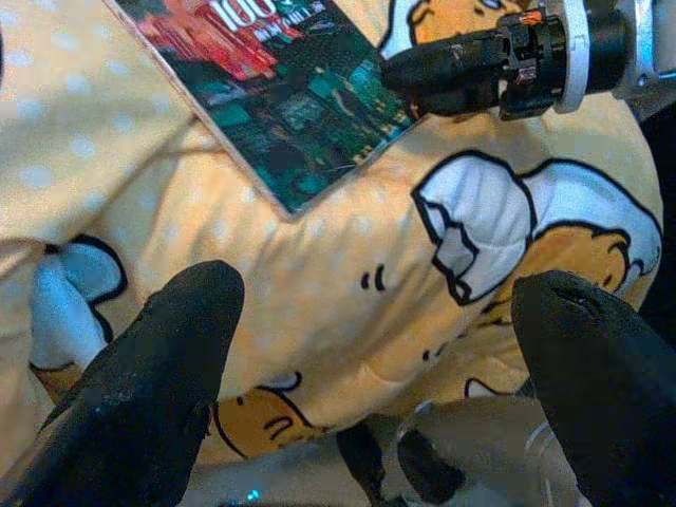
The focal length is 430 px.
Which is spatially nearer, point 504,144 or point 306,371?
point 504,144

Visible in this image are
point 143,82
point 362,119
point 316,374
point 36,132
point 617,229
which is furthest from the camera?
point 316,374

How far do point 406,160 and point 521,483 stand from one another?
10.87 inches

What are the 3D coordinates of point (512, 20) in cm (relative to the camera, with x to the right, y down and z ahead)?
(9.4, -13.0, 23.6)

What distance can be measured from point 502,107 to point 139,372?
0.259 metres

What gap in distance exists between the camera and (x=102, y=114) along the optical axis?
0.735 feet

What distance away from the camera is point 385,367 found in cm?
39.5

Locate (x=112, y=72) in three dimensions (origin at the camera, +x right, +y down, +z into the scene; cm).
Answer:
(-12.4, -9.9, 23.0)

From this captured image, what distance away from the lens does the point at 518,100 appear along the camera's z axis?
0.818 ft

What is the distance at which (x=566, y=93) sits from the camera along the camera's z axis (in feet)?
0.777

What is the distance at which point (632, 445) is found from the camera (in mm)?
62

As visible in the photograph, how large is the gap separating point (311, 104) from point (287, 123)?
0.080 feet

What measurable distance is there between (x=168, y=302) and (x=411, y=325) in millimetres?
304

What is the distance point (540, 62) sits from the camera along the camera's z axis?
23.1cm

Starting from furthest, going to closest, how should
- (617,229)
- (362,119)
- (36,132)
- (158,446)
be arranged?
(617,229), (362,119), (36,132), (158,446)

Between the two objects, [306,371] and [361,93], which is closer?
[361,93]

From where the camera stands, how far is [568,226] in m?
0.335

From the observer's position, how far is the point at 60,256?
239mm

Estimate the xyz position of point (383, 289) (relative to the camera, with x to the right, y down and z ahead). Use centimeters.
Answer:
(3.0, 2.5, 30.6)

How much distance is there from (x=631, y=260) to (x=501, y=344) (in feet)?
0.455

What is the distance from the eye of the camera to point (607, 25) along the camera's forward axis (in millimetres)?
221

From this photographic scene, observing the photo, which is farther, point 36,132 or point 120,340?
point 36,132
